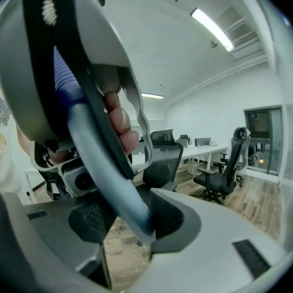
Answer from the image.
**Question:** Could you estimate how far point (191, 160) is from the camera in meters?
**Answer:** 2.55

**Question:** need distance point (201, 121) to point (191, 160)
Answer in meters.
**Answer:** 1.75

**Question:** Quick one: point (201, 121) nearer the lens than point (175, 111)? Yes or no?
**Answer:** yes

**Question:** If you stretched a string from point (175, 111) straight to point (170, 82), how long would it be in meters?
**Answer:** 1.52

